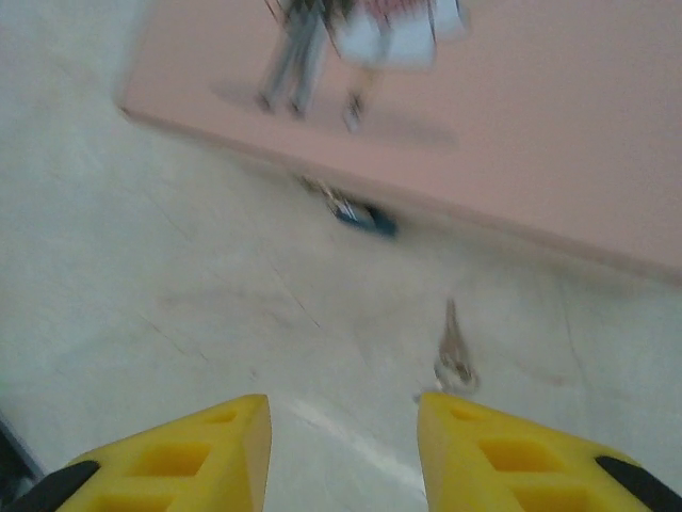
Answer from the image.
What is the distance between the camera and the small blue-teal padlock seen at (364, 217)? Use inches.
7.0 in
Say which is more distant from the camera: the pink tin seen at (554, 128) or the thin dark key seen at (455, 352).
The thin dark key
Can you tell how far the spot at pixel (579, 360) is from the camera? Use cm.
17.2 cm
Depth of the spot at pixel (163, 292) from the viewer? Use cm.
29.0 cm
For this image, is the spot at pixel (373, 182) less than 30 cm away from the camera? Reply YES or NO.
YES
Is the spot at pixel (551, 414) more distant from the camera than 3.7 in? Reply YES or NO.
YES
